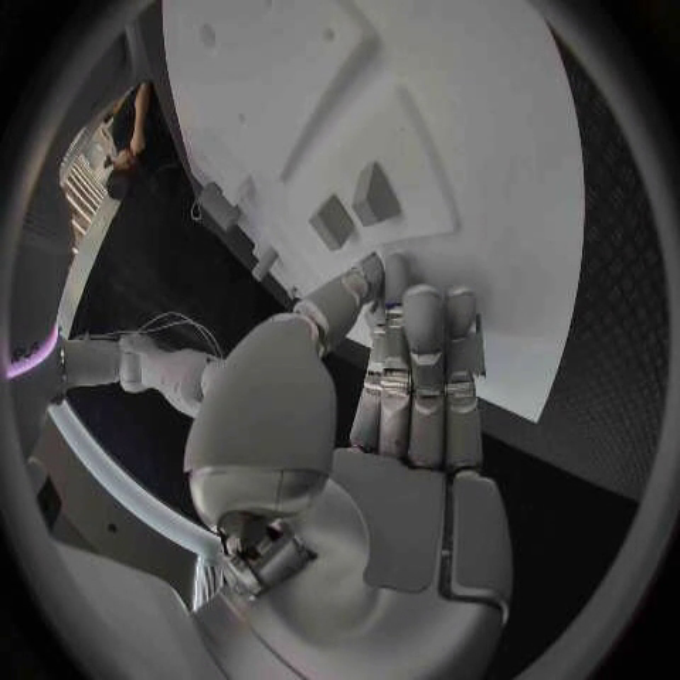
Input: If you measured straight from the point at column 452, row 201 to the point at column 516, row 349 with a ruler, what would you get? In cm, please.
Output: 8.8 centimeters.
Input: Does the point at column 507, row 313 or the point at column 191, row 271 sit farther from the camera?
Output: The point at column 191, row 271.
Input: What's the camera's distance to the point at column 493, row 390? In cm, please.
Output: 14.2 centimeters.
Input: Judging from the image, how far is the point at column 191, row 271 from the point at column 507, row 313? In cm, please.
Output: 109.9 centimeters.
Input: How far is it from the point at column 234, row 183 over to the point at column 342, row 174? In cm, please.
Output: 13.7 centimeters.
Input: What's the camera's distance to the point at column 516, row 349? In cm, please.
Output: 9.5 centimeters.
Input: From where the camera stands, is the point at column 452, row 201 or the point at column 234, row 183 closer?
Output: The point at column 452, row 201.
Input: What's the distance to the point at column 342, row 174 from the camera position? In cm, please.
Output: 8.8 centimeters.
